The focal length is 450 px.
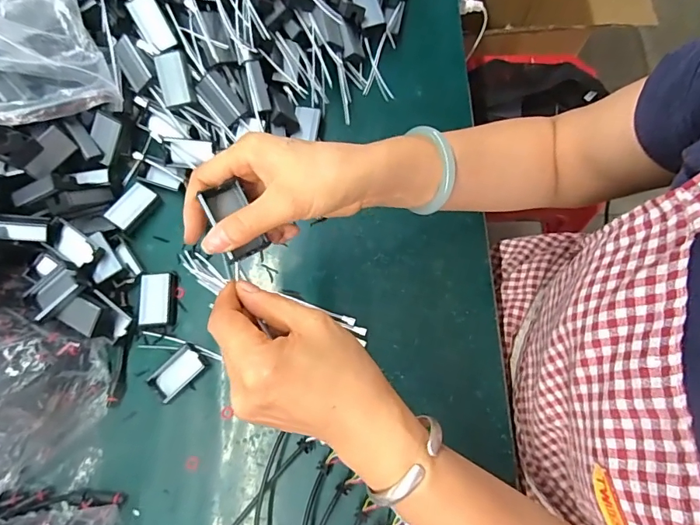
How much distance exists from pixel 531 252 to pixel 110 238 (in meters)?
0.476

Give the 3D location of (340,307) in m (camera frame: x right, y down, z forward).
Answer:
(-0.009, 0.044, 0.449)

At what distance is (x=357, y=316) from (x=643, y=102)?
0.290 metres

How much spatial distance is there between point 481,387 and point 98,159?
0.448m

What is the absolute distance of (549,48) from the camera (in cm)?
85.1

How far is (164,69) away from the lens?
0.445 meters

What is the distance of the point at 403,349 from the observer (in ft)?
1.428

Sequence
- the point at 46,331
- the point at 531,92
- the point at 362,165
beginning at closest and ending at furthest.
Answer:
the point at 362,165 → the point at 46,331 → the point at 531,92

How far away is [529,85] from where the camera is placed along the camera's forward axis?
2.319ft

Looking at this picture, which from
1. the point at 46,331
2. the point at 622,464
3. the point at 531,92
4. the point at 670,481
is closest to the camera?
the point at 670,481

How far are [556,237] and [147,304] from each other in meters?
0.469

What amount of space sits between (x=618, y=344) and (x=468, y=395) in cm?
19.6

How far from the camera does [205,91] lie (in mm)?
452

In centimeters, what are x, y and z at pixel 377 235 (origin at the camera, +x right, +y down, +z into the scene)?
(2.9, -2.8, 47.0)

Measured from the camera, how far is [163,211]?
485 mm

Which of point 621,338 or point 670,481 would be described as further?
point 621,338

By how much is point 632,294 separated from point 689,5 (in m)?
1.760

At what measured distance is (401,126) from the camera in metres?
0.507

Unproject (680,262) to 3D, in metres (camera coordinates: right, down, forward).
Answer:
(0.168, 0.000, 0.225)

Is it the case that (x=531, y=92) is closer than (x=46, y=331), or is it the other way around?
(x=46, y=331)

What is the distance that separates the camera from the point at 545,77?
722 millimetres

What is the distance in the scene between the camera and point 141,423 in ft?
1.415

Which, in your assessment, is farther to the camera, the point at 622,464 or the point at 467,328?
the point at 467,328
